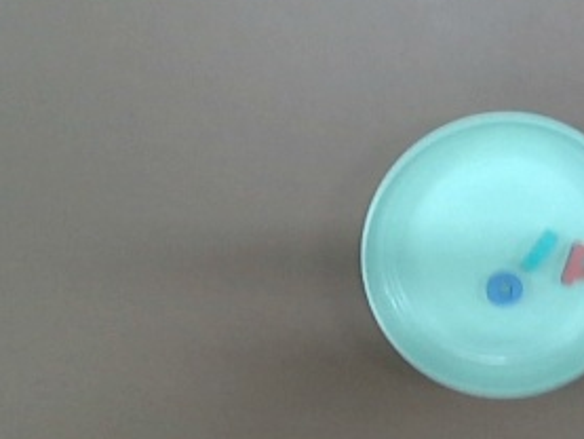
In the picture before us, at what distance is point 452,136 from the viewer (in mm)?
546

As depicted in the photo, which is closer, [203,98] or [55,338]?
[203,98]

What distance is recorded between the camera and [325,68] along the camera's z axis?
0.574m

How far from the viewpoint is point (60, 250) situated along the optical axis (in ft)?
2.066

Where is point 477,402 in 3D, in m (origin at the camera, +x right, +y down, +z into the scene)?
(0.136, 0.134, 0.592)

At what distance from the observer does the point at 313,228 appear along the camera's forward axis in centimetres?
59.4

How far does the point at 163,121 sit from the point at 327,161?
11.9cm

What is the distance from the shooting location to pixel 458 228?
567mm

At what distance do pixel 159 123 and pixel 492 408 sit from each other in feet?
1.036

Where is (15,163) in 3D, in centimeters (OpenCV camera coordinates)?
(-19.3, -4.1, 62.5)

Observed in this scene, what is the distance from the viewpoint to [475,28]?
1.807 ft

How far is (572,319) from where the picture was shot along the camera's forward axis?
55.9 cm

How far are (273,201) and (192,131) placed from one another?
75 mm

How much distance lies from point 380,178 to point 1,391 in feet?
1.060

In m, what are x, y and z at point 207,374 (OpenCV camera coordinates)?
(-0.059, 0.113, 0.625)

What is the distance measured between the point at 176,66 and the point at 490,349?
29.9cm

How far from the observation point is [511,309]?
569 mm

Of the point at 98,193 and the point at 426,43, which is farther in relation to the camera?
the point at 98,193

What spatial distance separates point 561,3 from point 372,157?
0.171m

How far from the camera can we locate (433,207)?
568 millimetres
